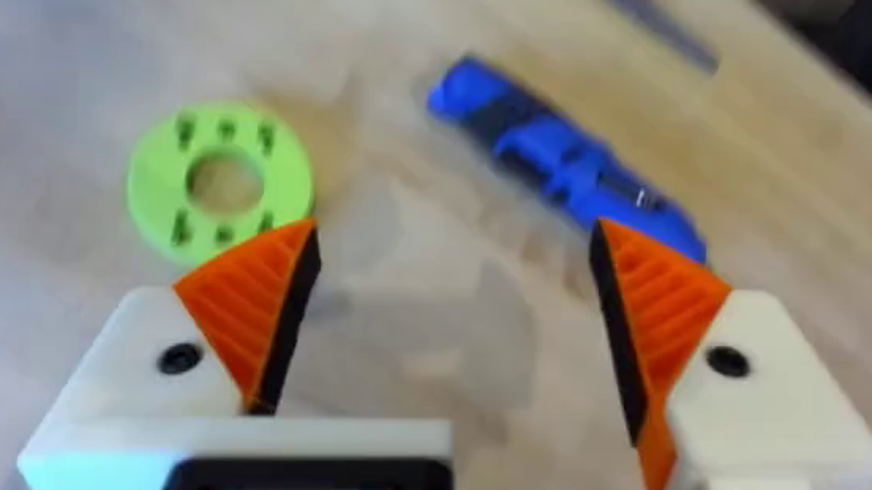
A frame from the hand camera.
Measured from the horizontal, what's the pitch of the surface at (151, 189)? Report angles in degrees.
7
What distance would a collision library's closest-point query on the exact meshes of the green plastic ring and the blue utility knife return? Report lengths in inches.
3.2
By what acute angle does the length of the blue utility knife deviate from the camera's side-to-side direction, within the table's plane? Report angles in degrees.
33
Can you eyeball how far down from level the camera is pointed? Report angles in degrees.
69
